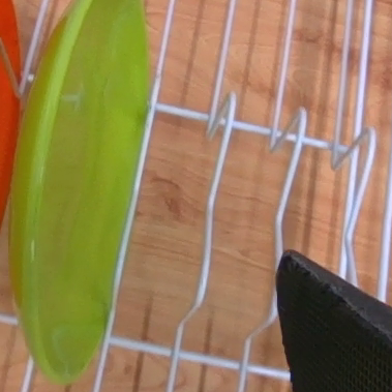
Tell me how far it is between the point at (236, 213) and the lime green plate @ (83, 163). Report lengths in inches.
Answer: Around 5.5 inches.
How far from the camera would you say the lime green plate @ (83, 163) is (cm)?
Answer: Roughly 21.4 centimeters.
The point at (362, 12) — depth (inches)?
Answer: Roughly 15.4 inches.
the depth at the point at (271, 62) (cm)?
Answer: About 36.8 centimeters from the camera.
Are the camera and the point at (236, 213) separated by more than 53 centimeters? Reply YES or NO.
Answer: NO
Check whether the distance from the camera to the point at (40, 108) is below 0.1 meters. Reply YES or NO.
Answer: NO
